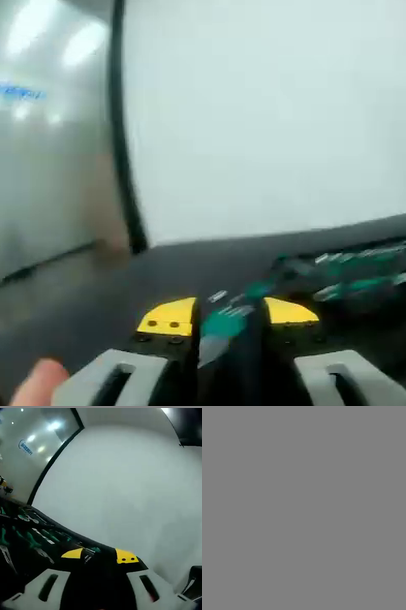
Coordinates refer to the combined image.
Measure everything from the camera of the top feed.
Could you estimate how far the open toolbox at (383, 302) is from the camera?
5.8 inches or so.

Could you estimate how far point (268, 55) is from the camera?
21.6 inches or so.

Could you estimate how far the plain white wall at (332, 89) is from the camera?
19.5 inches or so.

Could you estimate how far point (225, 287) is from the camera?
12.2 inches or so.

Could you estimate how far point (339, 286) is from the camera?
8.3 inches or so.

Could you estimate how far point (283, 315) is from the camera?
3.4 inches or so.

